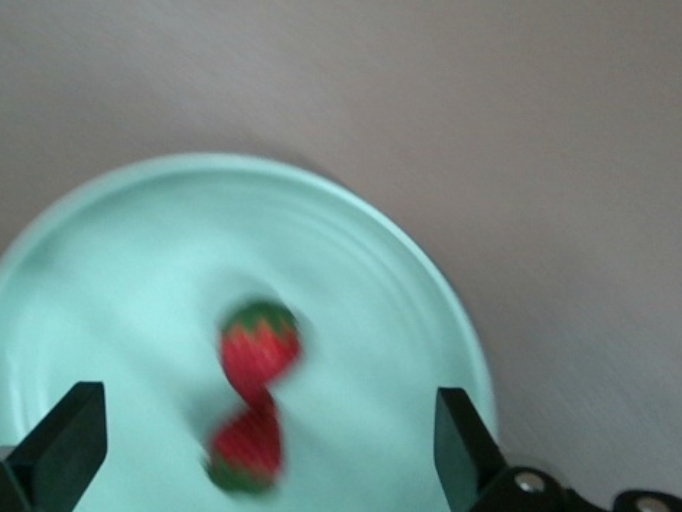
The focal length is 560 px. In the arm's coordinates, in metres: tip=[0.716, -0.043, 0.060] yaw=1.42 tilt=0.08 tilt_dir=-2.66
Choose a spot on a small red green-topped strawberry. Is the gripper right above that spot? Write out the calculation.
Small red green-topped strawberry: at (259, 344)
Going straight down, the gripper lands at: (286, 362)
Error right in the image ≈ -0.010 m
Error up in the image ≈ 0.009 m
Image right, in the arm's axes = (cos(yaw), sin(yaw)) = (cos(1.42), sin(1.42)) = (0.150, 0.989)
Image up, in the arm's axes = (-sin(yaw), cos(yaw)) = (-0.989, 0.150)
Move = error right × image right + error up × image up = -0.010 × (0.150, 0.989) + 0.009 × (-0.989, 0.150) = (-0.010, -0.009) m
Goal = tip + move = (0.716, -0.043) + (-0.010, -0.009) = (0.706, -0.052) m
Length of the move = √((-0.010)² + (-0.009)²) = 0.013 m
Lined up (within 0.02 m)? 0.013 < 0.02, so yes
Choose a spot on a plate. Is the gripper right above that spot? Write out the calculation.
Plate: at (114, 292)
Going straight down, the gripper lands at: (286, 362)
Error right in the image ≈ -0.069 m
Error up in the image ≈ 0.028 m
Image right, in the arm's axes = (cos(yaw), sin(yaw)) = (cos(1.42), sin(1.42)) = (0.150, 0.989)
Image up, in the arm's axes = (-sin(yaw), cos(yaw)) = (-0.989, 0.150)
Move = error right × image right + error up × image up = -0.069 × (0.150, 0.989) + 0.028 × (-0.989, 0.150) = (-0.038, -0.064) m
Goal = tip + move = (0.716, -0.043) + (-0.038, -0.064) = (0.678, -0.107) m
Length of the move = √((-0.038)² + (-0.064)²) = 0.074 m
Lined up (within 0.02 m)? 0.074 ≥ 0.02, so no
